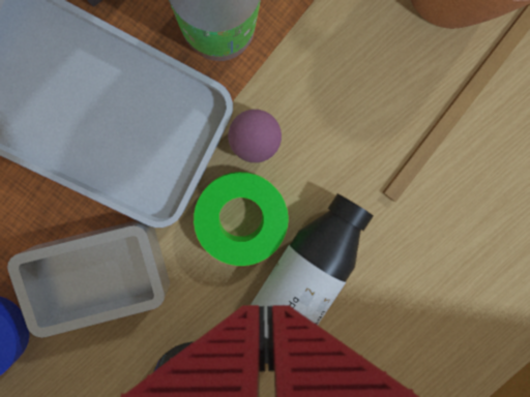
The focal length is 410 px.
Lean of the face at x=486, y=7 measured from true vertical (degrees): 1
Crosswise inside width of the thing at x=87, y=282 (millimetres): 46
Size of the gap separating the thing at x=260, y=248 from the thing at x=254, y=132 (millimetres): 8
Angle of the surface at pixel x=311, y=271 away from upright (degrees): 70
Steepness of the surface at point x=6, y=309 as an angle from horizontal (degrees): 90
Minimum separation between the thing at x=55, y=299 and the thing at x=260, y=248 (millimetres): 30
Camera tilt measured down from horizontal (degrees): 82
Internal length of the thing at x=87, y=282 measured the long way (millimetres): 80
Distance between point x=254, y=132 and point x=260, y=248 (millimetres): 83
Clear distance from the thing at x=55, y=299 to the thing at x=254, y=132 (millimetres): 80
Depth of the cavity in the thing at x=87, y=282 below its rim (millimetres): 19
